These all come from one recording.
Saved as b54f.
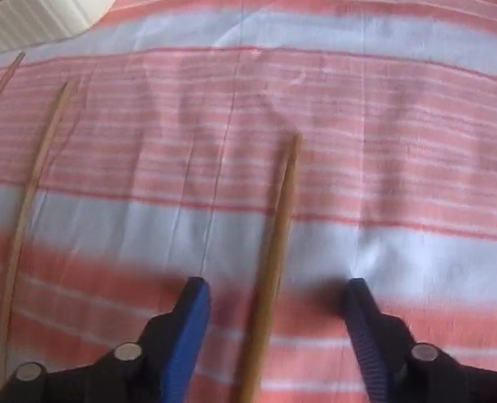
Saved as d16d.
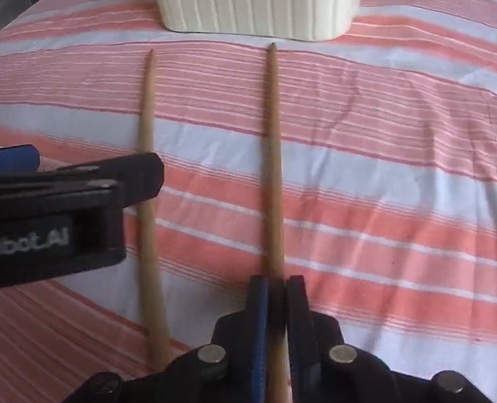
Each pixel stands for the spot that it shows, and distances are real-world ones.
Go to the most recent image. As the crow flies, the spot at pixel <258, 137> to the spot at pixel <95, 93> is 134 mm.
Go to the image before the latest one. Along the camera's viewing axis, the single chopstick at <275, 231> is 131 mm out.
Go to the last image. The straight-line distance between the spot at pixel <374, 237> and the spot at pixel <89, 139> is 169 mm.
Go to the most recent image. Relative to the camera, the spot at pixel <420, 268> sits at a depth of 126 mm.
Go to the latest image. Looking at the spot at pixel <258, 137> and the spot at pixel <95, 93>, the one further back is the spot at pixel <95, 93>.
